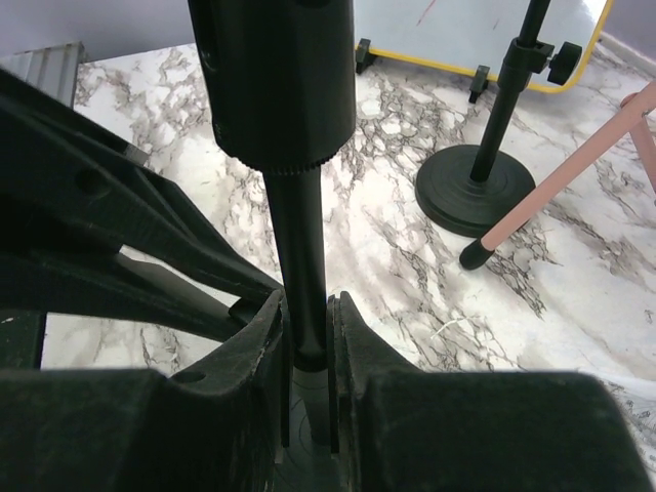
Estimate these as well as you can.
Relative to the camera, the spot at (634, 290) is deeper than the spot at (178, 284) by sixteen centimetres.
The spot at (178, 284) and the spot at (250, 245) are twenty-one centimetres apart.
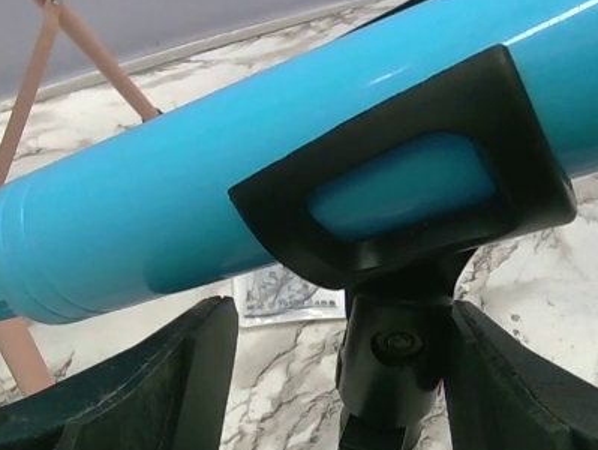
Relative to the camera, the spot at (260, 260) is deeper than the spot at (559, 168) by two centimetres.
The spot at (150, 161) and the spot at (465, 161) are five centimetres apart.
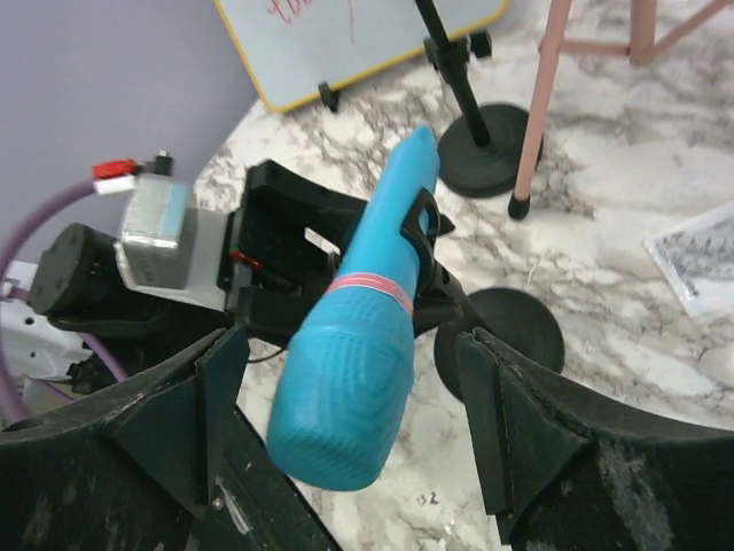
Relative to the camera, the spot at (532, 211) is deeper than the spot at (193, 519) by thirty-three centimetres.
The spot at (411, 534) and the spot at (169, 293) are twenty-nine centimetres apart.
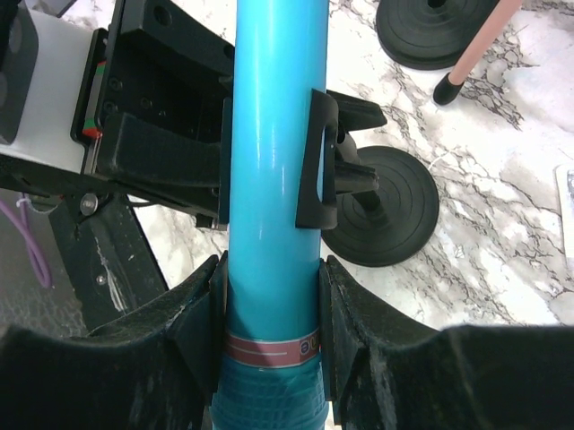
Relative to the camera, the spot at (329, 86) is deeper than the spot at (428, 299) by six centimetres.
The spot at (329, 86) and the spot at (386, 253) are eighteen centimetres apart.
